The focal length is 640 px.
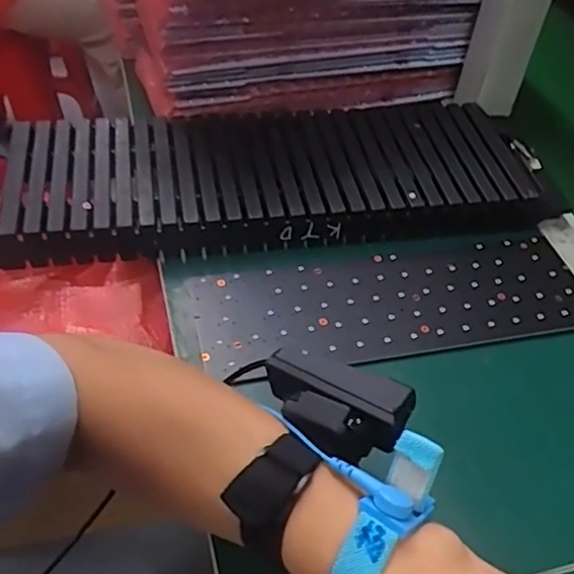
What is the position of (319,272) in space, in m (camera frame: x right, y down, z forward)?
(0.024, -0.010, 0.467)

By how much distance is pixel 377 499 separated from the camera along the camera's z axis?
269mm

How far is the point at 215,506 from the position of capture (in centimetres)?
30.3

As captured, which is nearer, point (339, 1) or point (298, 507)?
point (298, 507)

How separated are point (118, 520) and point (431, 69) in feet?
2.435

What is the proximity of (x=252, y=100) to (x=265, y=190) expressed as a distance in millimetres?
147

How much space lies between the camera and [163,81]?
0.563 meters

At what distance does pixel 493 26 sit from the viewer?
0.556 meters

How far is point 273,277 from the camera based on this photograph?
18.23 inches

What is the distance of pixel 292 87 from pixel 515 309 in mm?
292

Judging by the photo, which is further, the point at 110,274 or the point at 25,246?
the point at 110,274

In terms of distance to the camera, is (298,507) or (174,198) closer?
(298,507)

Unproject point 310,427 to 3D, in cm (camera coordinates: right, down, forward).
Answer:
(1.1, 6.4, 29.0)

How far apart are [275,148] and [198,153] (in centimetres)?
6.1

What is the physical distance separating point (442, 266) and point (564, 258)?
99 millimetres

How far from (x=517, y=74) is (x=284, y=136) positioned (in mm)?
228

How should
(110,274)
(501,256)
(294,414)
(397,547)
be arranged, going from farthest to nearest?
(110,274), (501,256), (294,414), (397,547)

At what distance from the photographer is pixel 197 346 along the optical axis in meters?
0.419

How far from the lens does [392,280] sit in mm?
466

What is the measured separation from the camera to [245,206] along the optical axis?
1.627 feet

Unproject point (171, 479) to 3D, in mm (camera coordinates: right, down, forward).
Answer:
(-55, 91, 301)

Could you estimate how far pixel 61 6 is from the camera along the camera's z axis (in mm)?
1250

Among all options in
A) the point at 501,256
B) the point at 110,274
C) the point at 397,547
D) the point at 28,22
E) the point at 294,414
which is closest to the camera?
the point at 397,547
